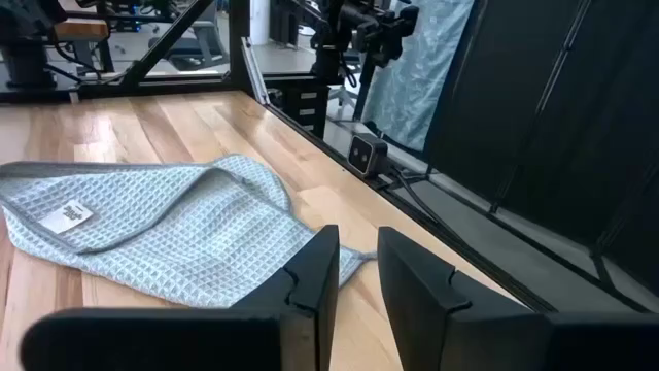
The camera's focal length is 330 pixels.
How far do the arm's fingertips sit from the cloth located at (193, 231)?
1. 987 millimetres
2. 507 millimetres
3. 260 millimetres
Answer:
3
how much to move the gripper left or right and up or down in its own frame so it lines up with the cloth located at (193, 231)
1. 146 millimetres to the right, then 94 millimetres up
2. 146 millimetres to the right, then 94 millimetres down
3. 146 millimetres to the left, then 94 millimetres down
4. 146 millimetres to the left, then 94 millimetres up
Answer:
3
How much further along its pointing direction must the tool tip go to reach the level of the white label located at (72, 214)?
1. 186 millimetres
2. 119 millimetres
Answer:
1
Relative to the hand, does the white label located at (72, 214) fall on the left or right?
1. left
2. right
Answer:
1
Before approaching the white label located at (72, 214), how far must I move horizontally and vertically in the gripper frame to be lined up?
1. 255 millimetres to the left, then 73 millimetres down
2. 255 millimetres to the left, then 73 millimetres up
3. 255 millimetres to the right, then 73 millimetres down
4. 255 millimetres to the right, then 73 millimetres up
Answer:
1
